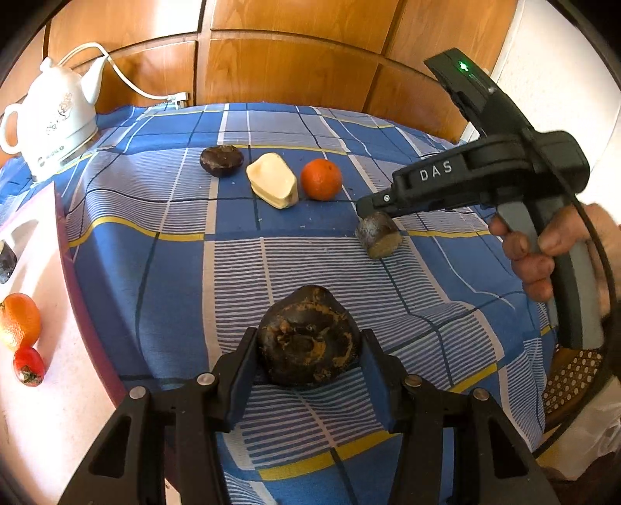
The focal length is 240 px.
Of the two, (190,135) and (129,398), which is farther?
(190,135)

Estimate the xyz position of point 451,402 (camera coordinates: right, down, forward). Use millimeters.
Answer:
(49, 45, 62)

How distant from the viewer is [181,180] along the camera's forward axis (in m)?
0.197

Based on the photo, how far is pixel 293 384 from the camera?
0.102 metres

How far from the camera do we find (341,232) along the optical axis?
0.197m

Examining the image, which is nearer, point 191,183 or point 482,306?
point 482,306

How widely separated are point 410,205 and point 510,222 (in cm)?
6.6

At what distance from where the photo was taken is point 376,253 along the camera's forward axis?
177 millimetres

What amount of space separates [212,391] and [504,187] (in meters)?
0.165

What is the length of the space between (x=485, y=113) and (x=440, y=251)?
0.151 metres

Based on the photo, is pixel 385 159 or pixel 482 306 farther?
pixel 385 159

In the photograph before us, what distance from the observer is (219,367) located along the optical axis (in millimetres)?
77

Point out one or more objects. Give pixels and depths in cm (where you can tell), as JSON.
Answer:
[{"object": "dark round fruit", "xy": [222, 160], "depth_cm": 20.0}, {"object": "big dark wrinkly fruit", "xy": [308, 333], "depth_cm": 9.6}, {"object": "white tray", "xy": [58, 407]}, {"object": "pale wedge", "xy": [272, 185], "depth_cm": 18.4}, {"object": "blue checked cloth", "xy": [174, 291], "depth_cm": 12.6}, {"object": "cut chunk", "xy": [378, 235], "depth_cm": 16.5}]

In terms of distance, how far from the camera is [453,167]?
0.315 feet

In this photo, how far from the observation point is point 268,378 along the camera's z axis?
0.343 feet

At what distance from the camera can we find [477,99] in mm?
83

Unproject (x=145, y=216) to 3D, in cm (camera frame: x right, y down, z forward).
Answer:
(-12.8, -4.3, 15.3)

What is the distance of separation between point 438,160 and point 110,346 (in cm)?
20.8
